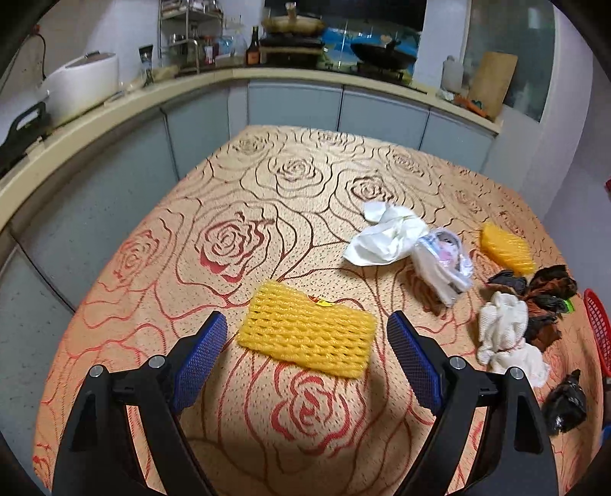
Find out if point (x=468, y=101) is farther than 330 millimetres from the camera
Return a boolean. true
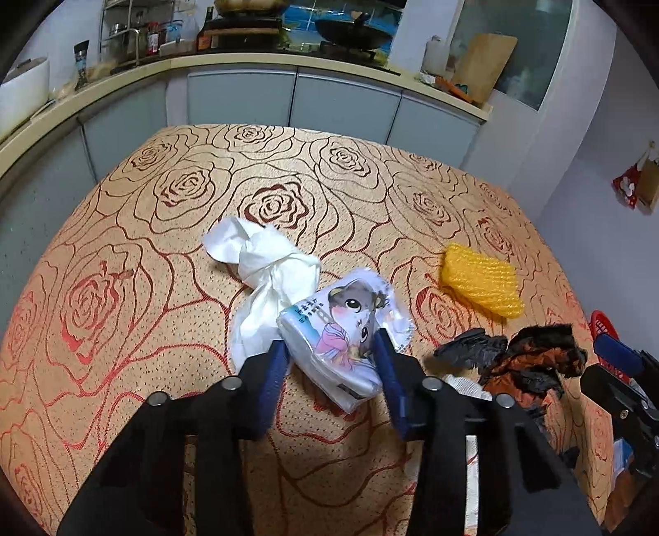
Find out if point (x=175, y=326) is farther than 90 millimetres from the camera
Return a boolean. true
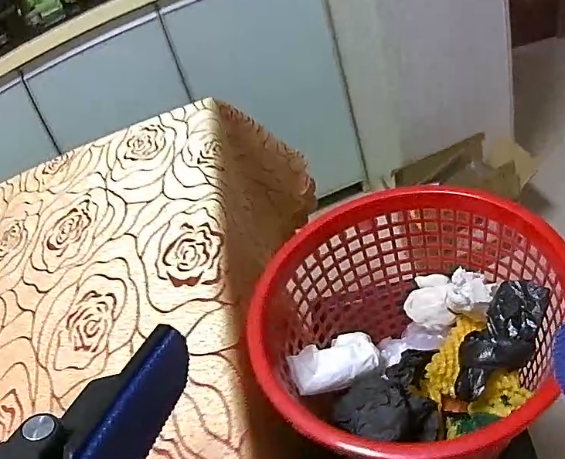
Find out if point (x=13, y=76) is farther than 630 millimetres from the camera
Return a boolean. true
